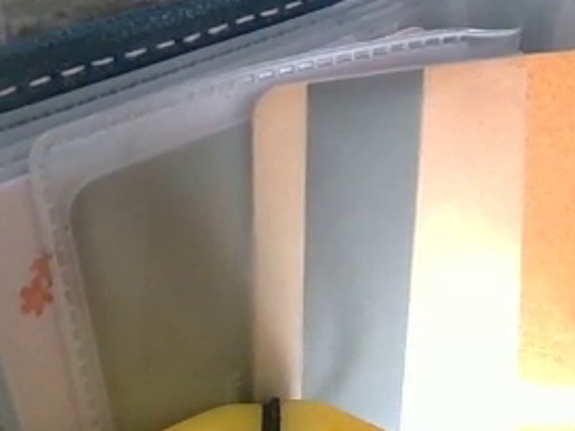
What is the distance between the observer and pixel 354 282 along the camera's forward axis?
0.092 meters

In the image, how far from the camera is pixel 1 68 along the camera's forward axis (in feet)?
0.220

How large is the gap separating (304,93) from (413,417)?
0.046 m

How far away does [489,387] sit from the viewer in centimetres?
10.8

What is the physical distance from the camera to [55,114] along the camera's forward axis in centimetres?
7.0

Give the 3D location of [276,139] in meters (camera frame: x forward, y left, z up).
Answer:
(0.081, 0.001, 0.007)

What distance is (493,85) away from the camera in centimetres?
8.7

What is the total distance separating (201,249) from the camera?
0.268 ft

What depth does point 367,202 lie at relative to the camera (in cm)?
8.8

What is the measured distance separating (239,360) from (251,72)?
0.104 feet

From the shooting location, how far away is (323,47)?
82 millimetres

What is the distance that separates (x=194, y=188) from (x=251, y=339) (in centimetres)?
2.0

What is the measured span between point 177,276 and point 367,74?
0.089 feet

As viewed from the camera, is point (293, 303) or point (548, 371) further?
point (548, 371)

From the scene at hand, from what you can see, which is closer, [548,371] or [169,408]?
[169,408]

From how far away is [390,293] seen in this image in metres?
0.094

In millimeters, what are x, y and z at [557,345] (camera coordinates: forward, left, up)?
(108, -34, -16)

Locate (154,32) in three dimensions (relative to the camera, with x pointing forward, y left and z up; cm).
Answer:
(7.4, 1.2, 1.7)
